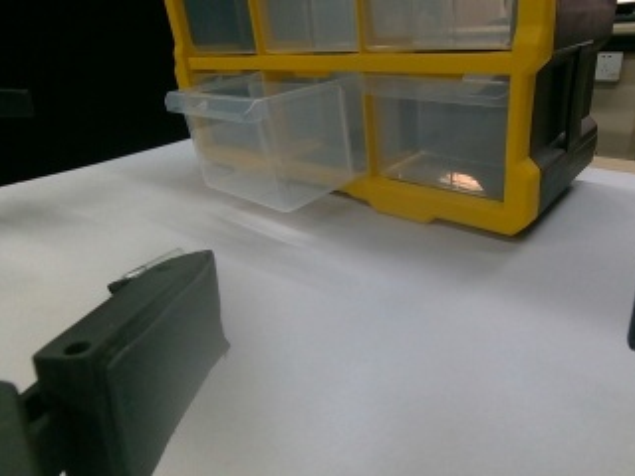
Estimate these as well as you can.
Of left or right, which half of the picture contains the part of the organizer seen at (461, 119)?
a) right
b) left
a
If the camera turned toward the organizer seen at (461, 119) and badly overshot, from which edge of the view would the organizer seen at (461, 119) leave, right or left?
a) left
b) right
a
